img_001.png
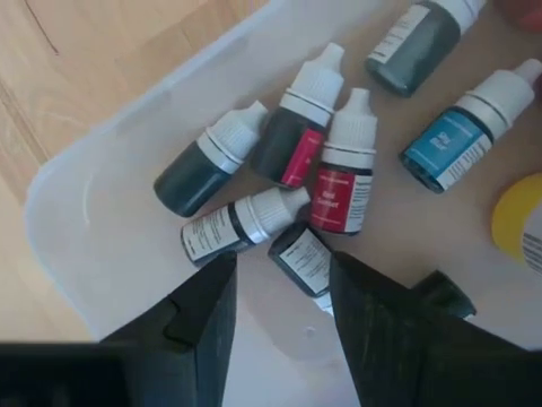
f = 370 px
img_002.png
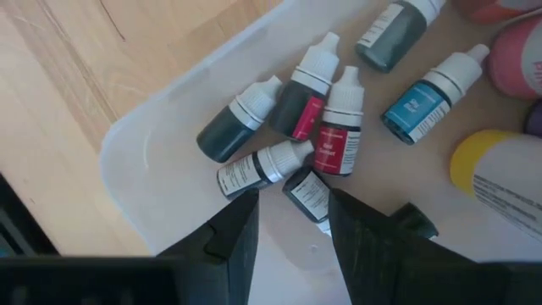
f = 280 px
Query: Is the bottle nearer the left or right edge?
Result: Right.
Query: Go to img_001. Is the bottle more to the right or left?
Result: Right.
